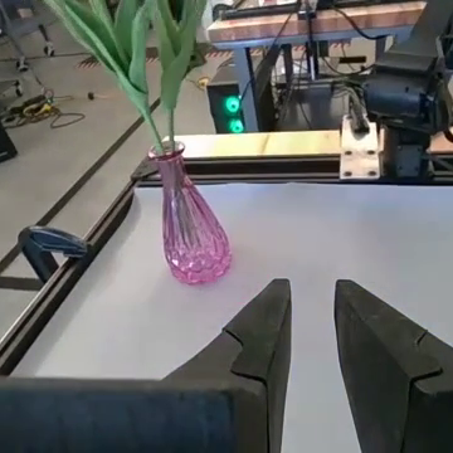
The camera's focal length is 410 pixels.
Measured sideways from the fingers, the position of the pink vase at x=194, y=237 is 3.8 inches to the left.
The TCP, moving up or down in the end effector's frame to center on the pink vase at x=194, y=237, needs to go 3.5 inches down.
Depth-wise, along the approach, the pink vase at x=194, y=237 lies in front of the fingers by 11.1 inches.
